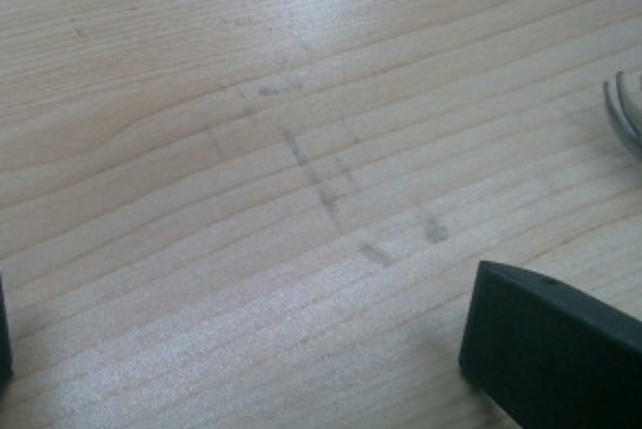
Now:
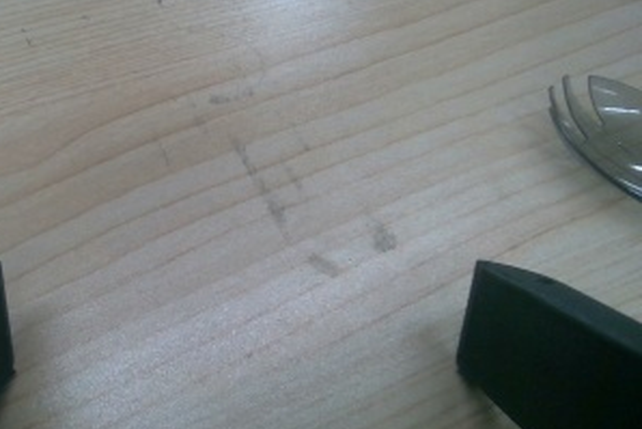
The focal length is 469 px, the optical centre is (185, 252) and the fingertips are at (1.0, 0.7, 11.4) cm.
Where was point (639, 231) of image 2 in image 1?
out of view
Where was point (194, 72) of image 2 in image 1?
[243, 63]
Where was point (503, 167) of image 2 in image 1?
[553, 162]
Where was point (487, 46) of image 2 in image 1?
[536, 43]
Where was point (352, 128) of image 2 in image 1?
[401, 121]
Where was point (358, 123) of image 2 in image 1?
[408, 117]
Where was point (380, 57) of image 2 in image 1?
[427, 52]
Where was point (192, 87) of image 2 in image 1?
[242, 78]
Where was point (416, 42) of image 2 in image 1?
[463, 38]
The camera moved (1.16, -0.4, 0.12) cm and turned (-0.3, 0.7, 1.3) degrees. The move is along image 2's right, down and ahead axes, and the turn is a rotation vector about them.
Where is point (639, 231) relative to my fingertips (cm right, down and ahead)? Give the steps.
Match in image 1: out of view, so can't triangulate
Estimated depth ~ 11.4 cm
Right of the camera = (x - centre x) * depth / focal length = (639 - 185) * 11.4 / 469 = 11.0 cm
Down from the camera = (y - centre y) * depth / focal length = (231 - 252) * 11.4 / 469 = -0.5 cm
Offset = (right, down, depth) - fingertips = (11.0, -0.5, 11.4) - (1.0, 0.7, 11.4) = (10.0, -1.2, 0.0) cm
Between the fingers? no
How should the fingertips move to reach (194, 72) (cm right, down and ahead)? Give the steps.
Match in image 1: (243, 63)
Lens distortion: small
With the camera's turn undone = (243, 63) rotated by (0.3, -0.7, -1.3) degrees = (233, 59)
Disparity in x = 233 - 194 = 39 px
Pixels from centre = 233 - 185 = 48 px
Depth = (focal length * move right - pixels from centre * move ahead) / disparity = (469 * 1.16 - 48 * 0.12) / 39 = (544.04 - 5.76) / 39 = 538.28 / 39 = 13.8 cm
Right of the camera = (x - centre x) * depth / focal length = (194 - 185) * 13.8 / 469 = 0.3 cm
Down from the camera = (y - centre y) * depth / focal length = (72 - 252) * 13.8 / 469 = -5.3 cm
Offset = (right, down, depth) - fingertips = (0.3, -5.3, 13.8) - (1.0, 0.7, 11.4) = (-0.7, -6.0, 2.4) cm
Between the fingers? no
